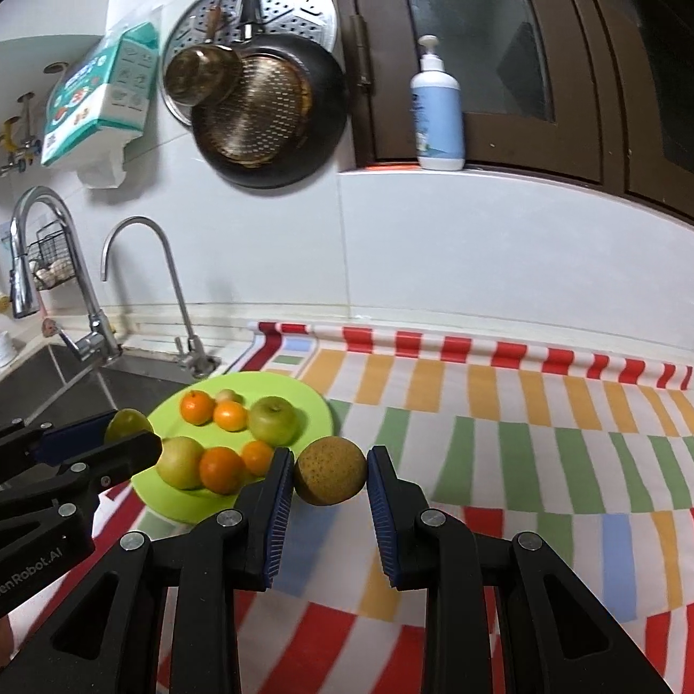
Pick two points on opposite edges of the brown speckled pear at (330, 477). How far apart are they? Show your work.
Real span ≈ 2.4 cm
Endpoints: (327, 436), (333, 505)
Span in pixels = √((333 − 327)² + (505 − 436)²) = 69 px
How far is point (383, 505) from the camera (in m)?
0.084
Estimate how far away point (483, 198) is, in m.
0.320
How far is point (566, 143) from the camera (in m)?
0.280
